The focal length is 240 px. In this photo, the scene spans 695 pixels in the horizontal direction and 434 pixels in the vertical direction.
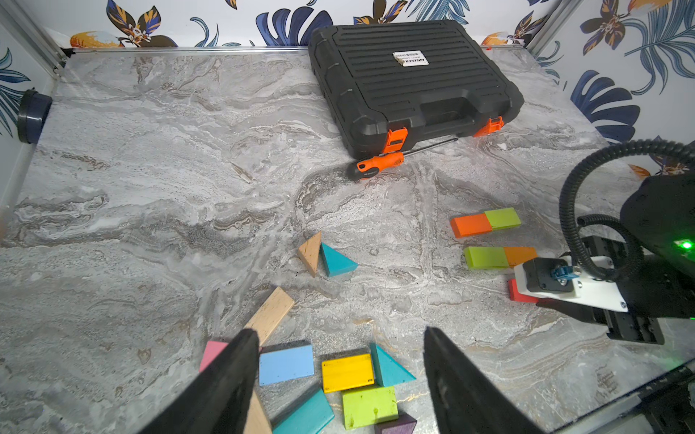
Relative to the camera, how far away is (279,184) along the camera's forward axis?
0.395m

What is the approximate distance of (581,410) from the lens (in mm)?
309

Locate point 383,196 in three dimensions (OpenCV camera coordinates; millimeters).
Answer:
(70, -14, 412)

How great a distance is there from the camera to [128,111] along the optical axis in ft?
1.378

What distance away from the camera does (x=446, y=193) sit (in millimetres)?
432

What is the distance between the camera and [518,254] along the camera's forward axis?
382mm

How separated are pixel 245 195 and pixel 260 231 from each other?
6.3 cm

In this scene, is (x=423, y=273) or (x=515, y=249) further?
(x=515, y=249)

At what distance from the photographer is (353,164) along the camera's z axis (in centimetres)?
39.5

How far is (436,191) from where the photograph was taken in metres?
0.431

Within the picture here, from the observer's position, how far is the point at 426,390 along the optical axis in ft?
0.967

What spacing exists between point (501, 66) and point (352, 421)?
0.823 metres

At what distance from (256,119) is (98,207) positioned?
26.2 cm

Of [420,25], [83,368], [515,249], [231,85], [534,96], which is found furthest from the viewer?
[534,96]

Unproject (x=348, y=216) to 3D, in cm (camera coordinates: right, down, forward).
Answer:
(1.0, 1.7, 38.6)

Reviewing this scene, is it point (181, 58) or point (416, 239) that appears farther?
point (181, 58)

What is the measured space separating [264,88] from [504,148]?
0.507m

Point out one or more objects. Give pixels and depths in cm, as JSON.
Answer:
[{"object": "light blue rectangular block", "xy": [285, 365], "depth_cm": 27.4}, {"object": "yellow rectangular block", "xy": [348, 371], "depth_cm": 28.1}]
